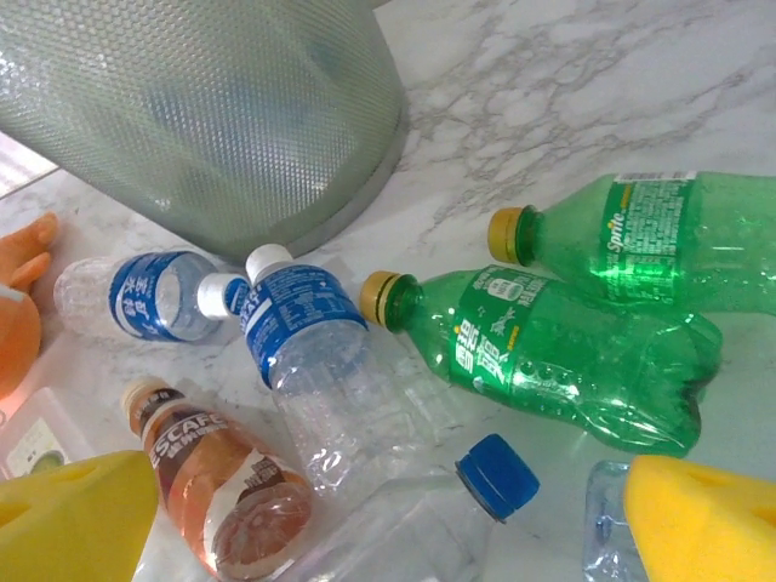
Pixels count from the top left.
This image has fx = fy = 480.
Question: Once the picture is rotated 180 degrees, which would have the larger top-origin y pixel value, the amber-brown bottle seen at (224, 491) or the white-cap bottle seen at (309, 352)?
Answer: the white-cap bottle

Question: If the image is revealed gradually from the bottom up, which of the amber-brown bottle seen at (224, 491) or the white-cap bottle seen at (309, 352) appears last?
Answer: the white-cap bottle

